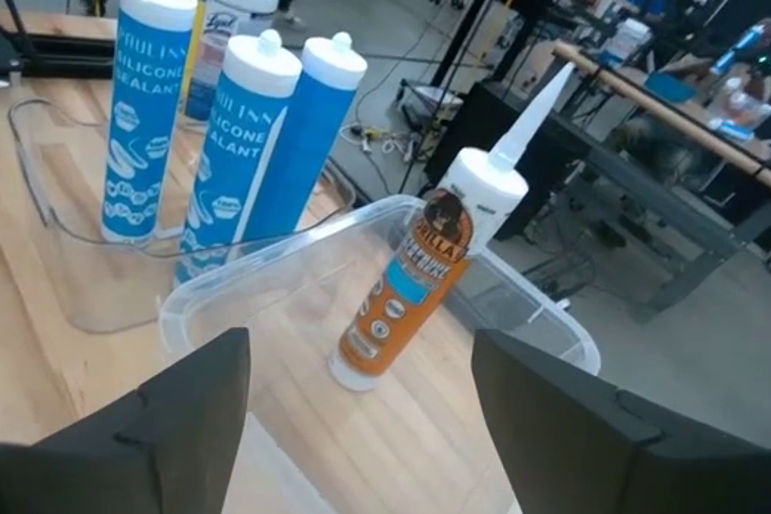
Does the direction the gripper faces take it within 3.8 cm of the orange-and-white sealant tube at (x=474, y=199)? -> no
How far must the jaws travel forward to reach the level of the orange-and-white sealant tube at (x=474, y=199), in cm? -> 18.7 cm ahead.
